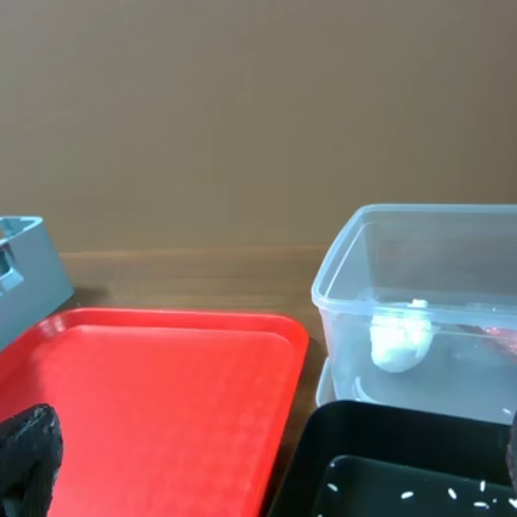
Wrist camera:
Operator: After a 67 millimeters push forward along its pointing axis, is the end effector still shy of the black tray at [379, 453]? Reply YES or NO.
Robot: YES
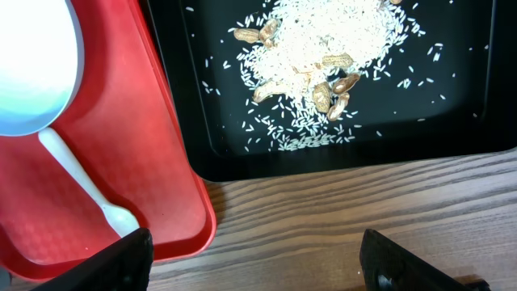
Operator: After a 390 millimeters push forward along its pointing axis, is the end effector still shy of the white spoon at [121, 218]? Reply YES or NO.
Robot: NO
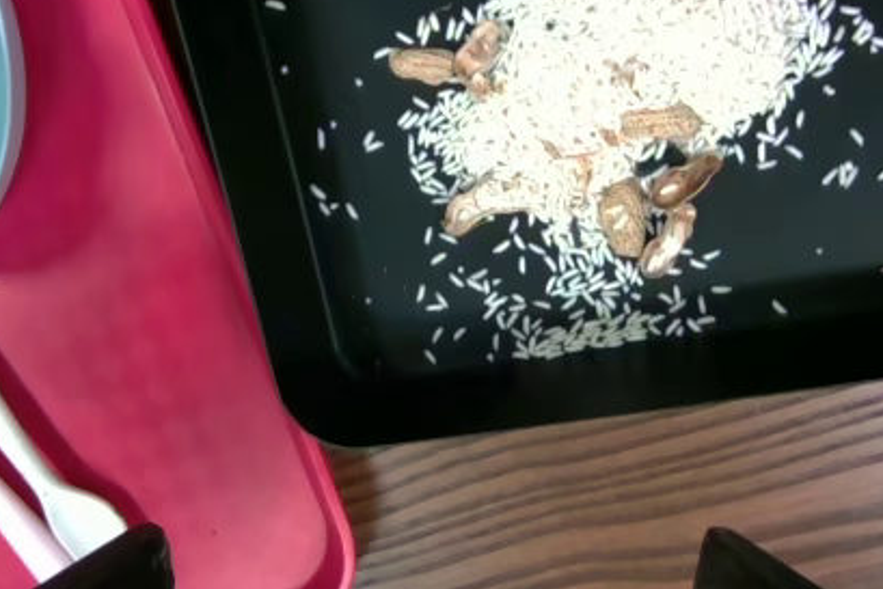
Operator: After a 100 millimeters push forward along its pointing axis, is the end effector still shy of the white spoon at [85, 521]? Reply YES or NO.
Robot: YES
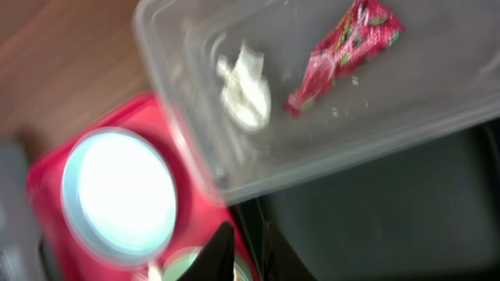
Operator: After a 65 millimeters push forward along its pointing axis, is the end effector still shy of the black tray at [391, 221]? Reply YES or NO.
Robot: YES
